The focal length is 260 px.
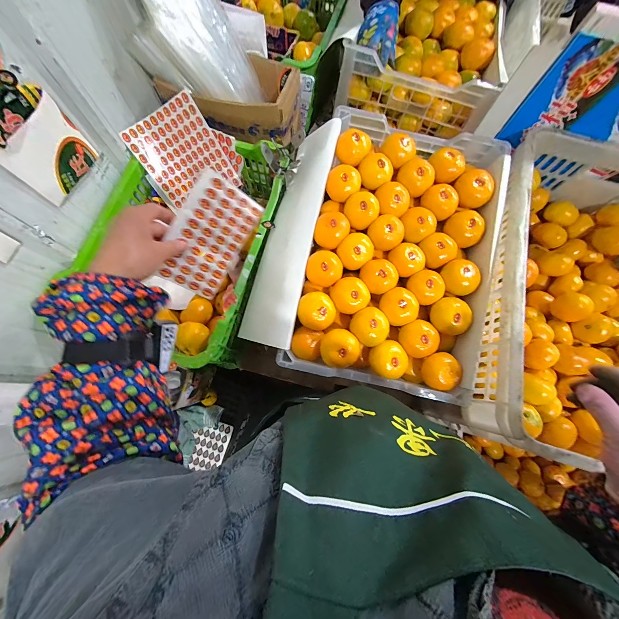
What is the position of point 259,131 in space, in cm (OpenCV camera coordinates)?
(-10.9, -38.5, 56.5)

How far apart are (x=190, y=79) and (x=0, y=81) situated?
27.9 cm

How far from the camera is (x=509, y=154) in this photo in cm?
47.3

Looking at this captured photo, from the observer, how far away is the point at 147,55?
47.8 centimetres

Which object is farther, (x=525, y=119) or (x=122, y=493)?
(x=525, y=119)

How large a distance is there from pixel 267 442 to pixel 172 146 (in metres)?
0.611

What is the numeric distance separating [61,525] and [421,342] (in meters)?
0.462

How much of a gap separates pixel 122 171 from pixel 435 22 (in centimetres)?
82.6

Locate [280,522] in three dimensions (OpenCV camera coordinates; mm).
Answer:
(-16, 117, 143)

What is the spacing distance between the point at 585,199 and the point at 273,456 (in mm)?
832

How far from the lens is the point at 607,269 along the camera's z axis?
0.556m

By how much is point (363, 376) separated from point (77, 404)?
385 mm

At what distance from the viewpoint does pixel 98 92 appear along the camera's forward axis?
44.8cm

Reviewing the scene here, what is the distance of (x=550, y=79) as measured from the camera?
43.1cm

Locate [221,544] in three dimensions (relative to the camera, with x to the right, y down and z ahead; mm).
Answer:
(-46, 123, 137)

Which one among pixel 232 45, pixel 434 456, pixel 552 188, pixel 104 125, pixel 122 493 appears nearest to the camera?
pixel 122 493

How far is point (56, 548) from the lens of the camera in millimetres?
173

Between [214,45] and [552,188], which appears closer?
[214,45]

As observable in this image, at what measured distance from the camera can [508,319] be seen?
402 mm

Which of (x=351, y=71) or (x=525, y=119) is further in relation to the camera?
(x=351, y=71)

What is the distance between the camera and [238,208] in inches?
14.98

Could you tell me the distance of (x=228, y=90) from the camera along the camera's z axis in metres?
0.532

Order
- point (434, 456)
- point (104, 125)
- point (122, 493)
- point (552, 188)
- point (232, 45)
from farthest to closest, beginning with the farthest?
1. point (552, 188)
2. point (232, 45)
3. point (104, 125)
4. point (434, 456)
5. point (122, 493)
